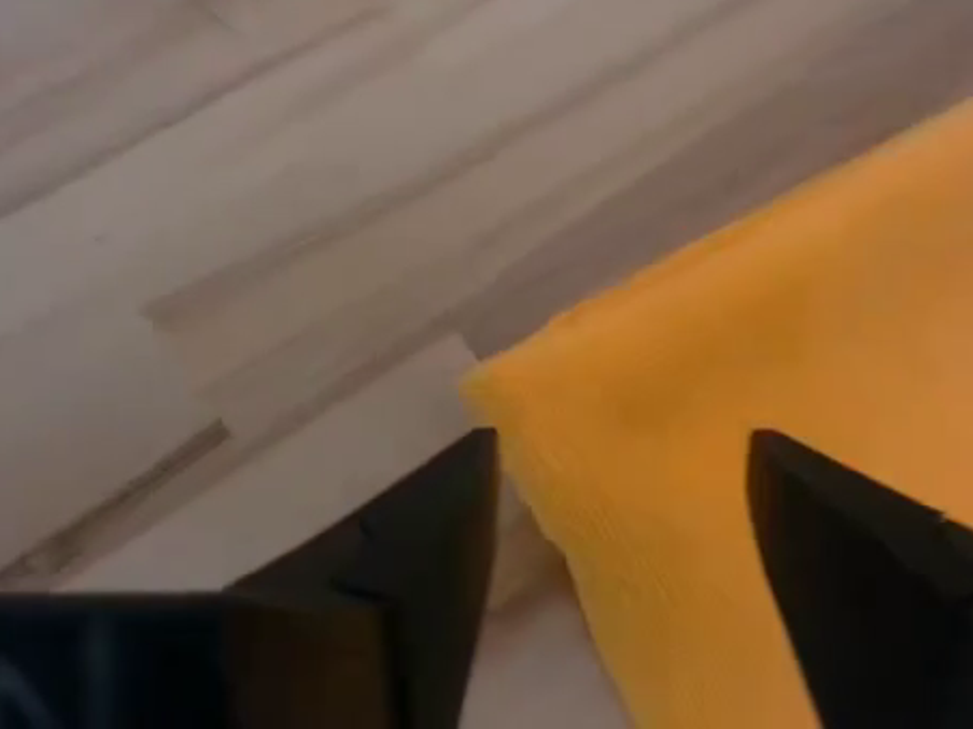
- With 15 centimetres more along my pointing direction, would I still be short of the orange microfiber towel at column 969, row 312?
- No
- In image terms, is the orange microfiber towel left of the end effector?
- No
